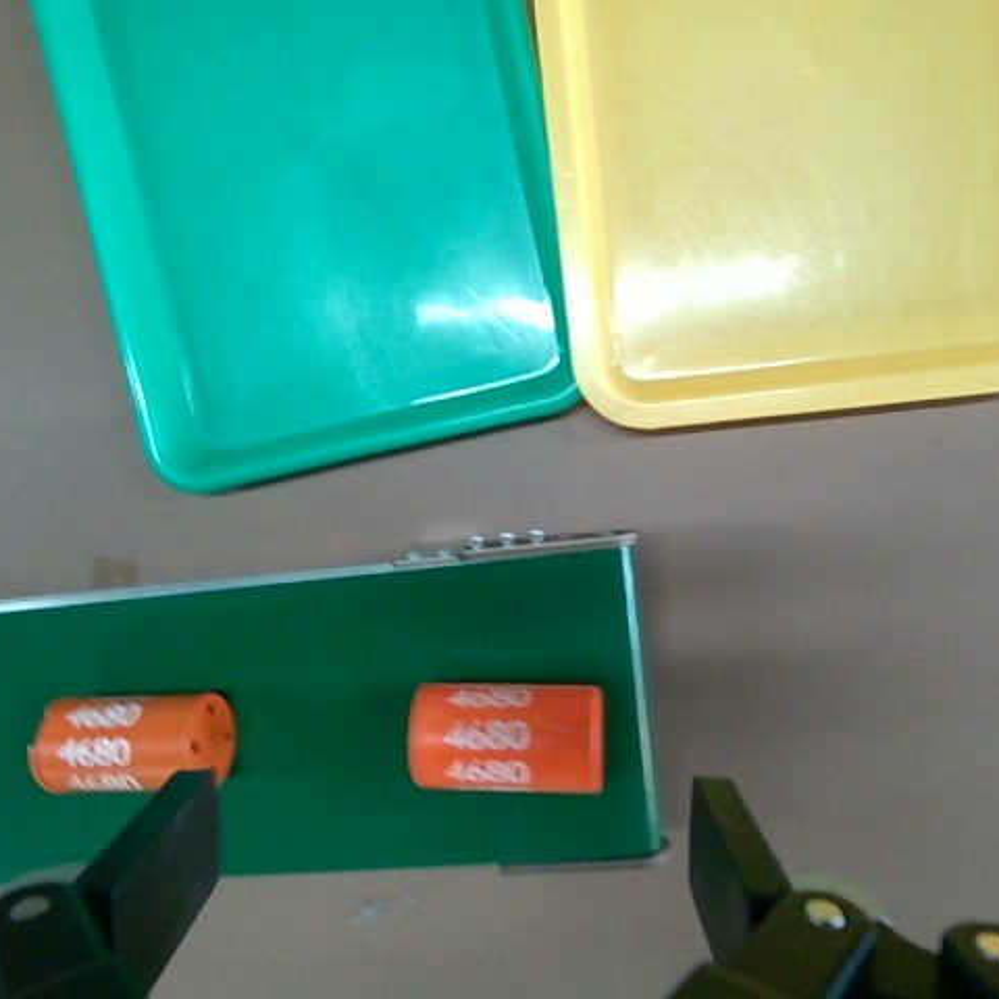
Compute the up-down displacement of the green tray at (x=313, y=175) from the gripper's pointing axis in the gripper's own frame. Measure in centimeters.
Roughly 20.5 cm up.
which way to nudge the arm for the yellow tray at (x=831, y=202), left or right
Right.
In which direction and by how much should the end effector translate sideways to align with the green tray at (x=313, y=175)? Measure in centimeters.
From here, 9.6 cm left.
Is the yellow tray at (x=831, y=202) still farther away than 50 cm along the line the tool tip is pointing?
no
